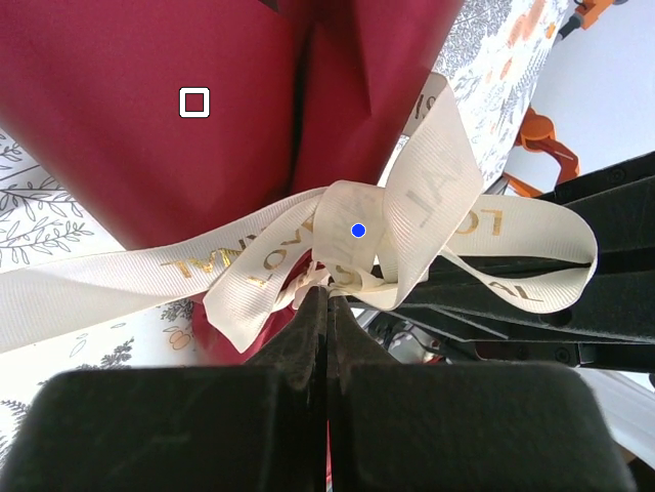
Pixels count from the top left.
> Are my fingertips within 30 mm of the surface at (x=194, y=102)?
no
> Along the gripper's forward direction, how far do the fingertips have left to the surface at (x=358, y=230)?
Still 11 mm.
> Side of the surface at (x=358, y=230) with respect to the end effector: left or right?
Going by the photo, right.
